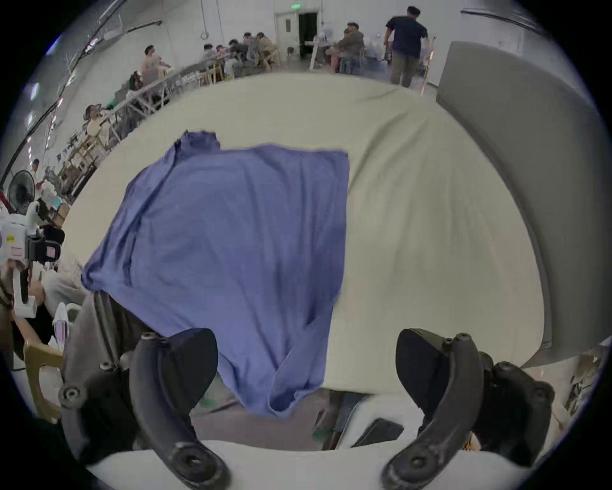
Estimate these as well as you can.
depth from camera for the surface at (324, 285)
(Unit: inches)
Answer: 8.7in.
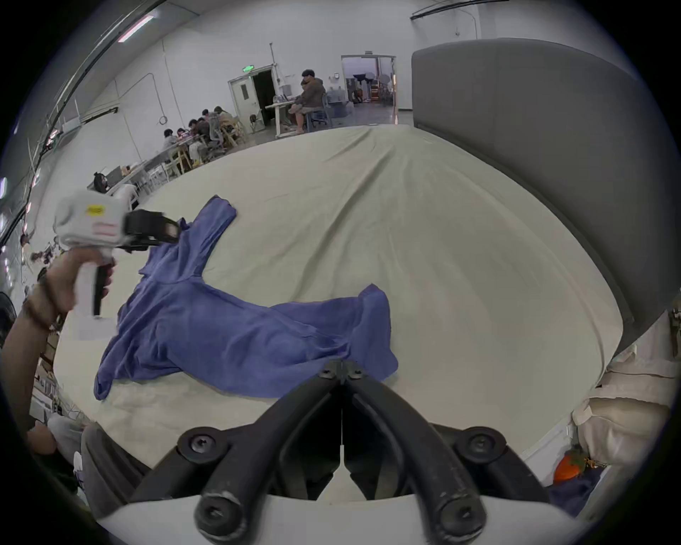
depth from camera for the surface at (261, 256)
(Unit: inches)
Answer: 12.7in.
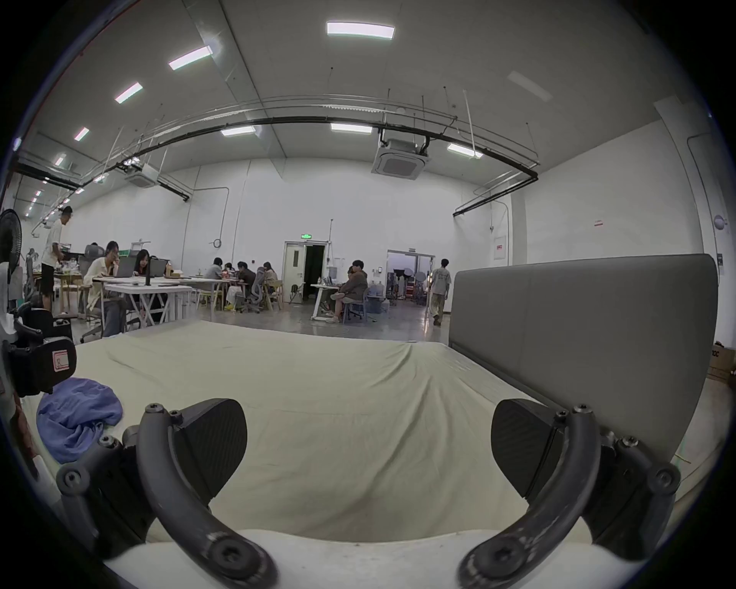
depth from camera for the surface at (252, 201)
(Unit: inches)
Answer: 260.5in.
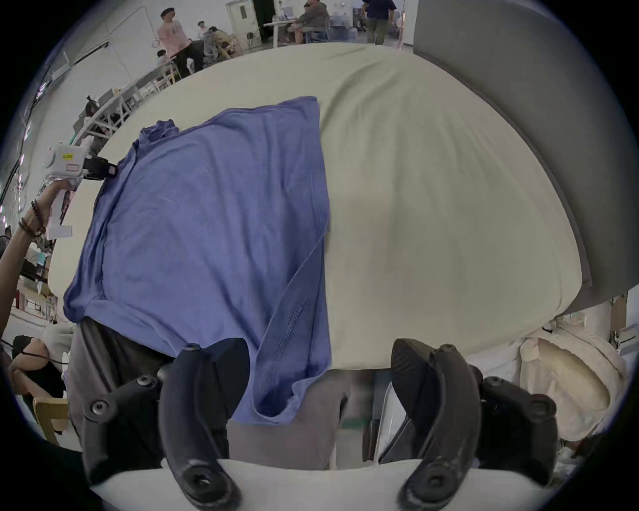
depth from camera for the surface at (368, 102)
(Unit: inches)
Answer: 10.3in.
